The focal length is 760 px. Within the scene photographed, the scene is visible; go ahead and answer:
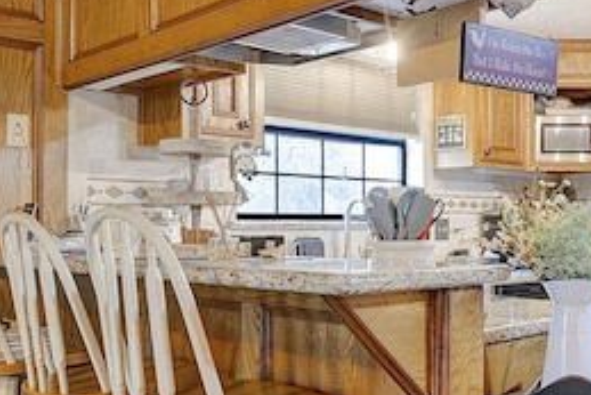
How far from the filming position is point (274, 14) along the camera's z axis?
72.2 inches

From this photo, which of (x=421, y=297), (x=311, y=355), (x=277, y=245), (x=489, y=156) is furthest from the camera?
(x=489, y=156)

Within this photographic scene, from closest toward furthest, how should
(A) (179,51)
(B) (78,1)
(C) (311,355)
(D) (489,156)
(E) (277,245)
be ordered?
(C) (311,355), (A) (179,51), (B) (78,1), (E) (277,245), (D) (489,156)

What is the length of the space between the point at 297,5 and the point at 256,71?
1344 mm

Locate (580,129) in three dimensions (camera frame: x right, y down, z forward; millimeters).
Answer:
(1734, -422, 4449)

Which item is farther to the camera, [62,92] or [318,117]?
[318,117]

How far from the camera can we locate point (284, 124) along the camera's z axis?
3.99m

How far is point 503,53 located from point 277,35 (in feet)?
2.06

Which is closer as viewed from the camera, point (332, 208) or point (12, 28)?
point (12, 28)

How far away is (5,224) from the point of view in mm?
1981

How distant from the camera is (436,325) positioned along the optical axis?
1457mm

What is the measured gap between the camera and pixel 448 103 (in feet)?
14.9

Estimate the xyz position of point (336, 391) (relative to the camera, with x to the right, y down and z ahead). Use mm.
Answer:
(97, 440, 1712)

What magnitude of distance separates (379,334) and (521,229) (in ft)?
1.38

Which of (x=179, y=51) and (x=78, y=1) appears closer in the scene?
(x=179, y=51)

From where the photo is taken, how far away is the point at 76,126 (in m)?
2.91

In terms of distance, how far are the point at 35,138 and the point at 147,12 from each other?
727mm

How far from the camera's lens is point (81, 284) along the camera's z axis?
8.38ft

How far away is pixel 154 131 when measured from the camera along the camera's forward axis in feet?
9.67

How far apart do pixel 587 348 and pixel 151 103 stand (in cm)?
195

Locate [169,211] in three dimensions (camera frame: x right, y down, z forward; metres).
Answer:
(-0.43, 0.06, 2.87)

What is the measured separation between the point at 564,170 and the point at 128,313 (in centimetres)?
372

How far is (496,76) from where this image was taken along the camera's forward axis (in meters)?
1.70
